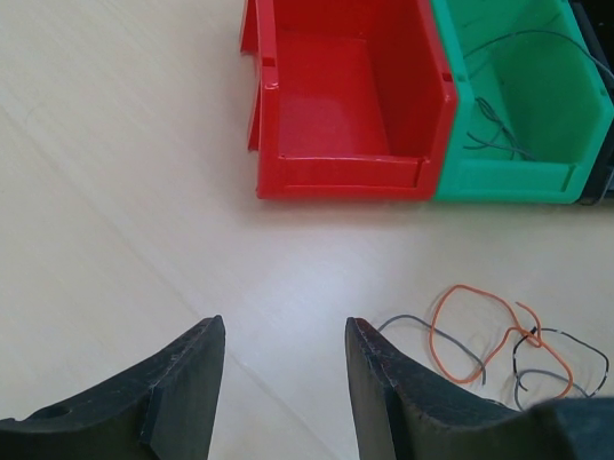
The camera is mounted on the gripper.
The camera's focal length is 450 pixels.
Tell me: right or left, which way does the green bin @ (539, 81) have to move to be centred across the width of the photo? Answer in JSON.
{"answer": "left"}
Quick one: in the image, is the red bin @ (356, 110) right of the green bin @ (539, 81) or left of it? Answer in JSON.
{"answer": "left"}
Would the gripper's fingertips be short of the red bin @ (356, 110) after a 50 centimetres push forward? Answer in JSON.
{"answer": false}
